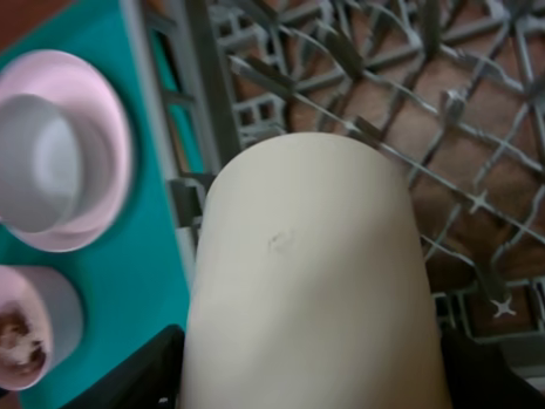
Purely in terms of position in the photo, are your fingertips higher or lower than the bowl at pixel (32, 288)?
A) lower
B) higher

A) lower

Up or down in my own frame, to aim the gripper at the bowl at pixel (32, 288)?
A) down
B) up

A) down

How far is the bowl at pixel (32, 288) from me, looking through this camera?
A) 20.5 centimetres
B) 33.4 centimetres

B) 33.4 centimetres

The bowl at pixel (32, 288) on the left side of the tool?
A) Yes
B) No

A) Yes

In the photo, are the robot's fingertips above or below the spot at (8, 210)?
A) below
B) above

A) below

